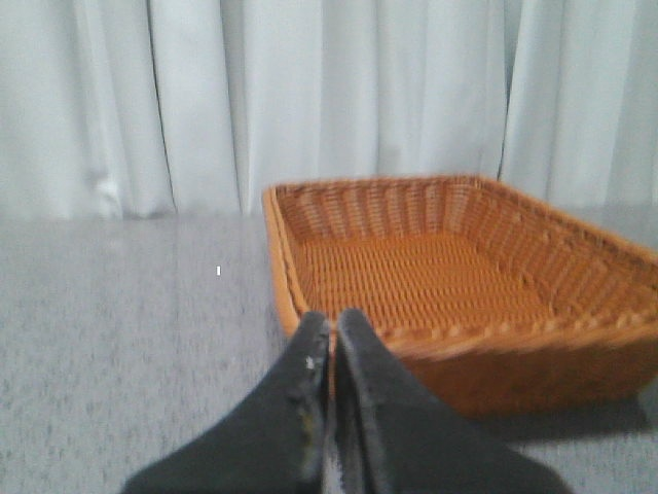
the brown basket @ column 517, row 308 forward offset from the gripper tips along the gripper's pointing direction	22.9 centimetres
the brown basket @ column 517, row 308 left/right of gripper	right
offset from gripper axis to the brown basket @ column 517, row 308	14.1 centimetres to the right and 11.5 centimetres down
